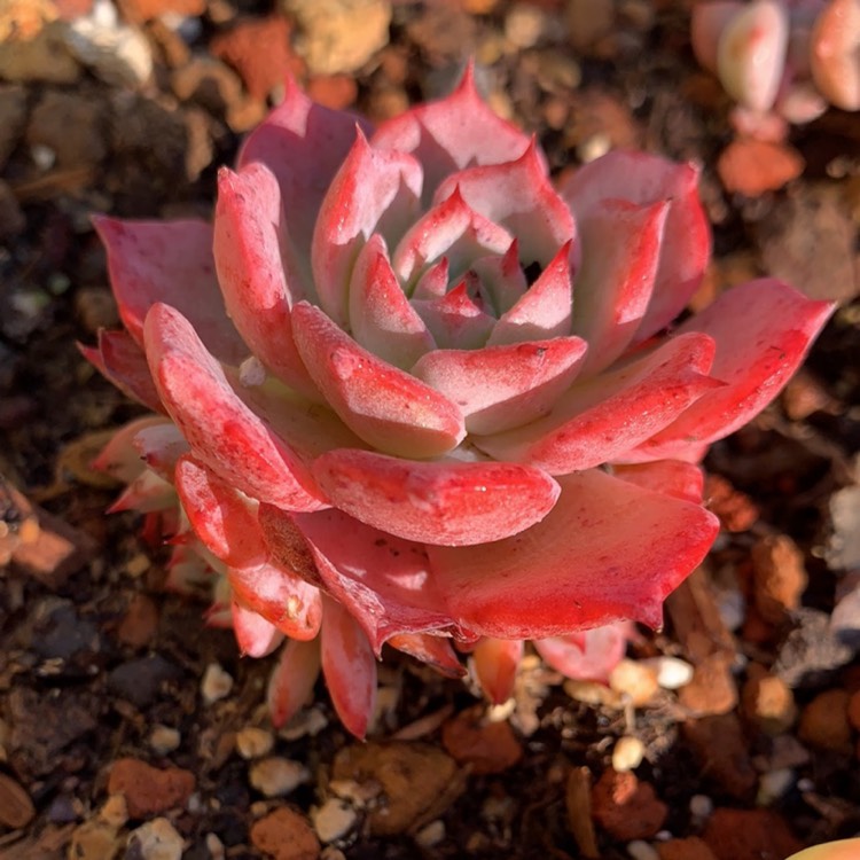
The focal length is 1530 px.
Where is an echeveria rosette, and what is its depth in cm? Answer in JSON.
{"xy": [436, 389], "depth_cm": 17.8}
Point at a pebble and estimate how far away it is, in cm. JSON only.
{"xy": [149, 787], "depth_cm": 19.7}
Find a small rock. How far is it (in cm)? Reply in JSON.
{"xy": [758, 166], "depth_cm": 26.1}
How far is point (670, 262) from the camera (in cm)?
20.0
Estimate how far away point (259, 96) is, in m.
0.26
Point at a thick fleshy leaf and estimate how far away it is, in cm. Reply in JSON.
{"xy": [577, 563], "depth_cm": 17.3}
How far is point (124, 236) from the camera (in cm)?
20.0
